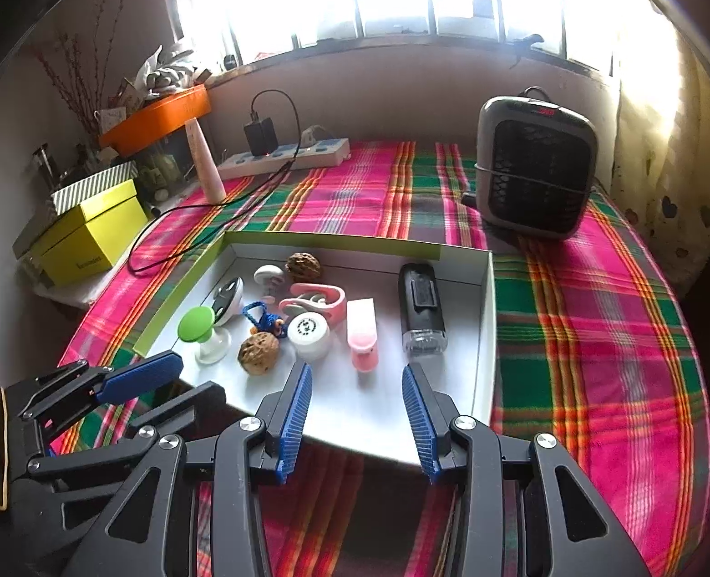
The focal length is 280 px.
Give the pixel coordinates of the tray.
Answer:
(485, 313)

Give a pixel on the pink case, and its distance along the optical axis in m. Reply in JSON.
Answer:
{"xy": [362, 334], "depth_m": 0.163}

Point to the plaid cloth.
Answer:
(606,358)

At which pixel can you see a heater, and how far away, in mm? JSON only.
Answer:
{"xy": [536, 167], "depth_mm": 189}

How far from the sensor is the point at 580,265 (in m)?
0.208

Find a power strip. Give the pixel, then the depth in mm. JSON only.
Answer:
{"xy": [283, 158], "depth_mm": 422}

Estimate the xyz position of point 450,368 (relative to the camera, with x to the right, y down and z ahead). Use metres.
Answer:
(0.060, 0.050, 0.164)

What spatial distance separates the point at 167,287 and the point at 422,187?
328 mm

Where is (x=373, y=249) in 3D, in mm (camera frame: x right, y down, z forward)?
(15, -30, 216)

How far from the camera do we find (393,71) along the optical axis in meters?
0.415

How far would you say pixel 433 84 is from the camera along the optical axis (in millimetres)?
415

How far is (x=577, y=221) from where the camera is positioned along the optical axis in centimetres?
19.8

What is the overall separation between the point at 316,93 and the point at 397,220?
1.319 feet

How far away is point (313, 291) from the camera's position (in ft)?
0.678

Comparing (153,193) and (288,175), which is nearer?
(288,175)

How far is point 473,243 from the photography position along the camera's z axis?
0.243m

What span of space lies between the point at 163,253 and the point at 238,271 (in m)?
0.164

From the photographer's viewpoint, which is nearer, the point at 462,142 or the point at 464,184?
the point at 464,184

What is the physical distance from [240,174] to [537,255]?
19.03 inches

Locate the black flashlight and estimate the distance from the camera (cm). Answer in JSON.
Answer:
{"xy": [423, 308], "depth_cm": 17.2}

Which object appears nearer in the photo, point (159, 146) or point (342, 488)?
point (342, 488)

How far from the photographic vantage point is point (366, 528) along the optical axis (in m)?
0.106

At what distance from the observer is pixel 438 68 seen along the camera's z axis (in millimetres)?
391
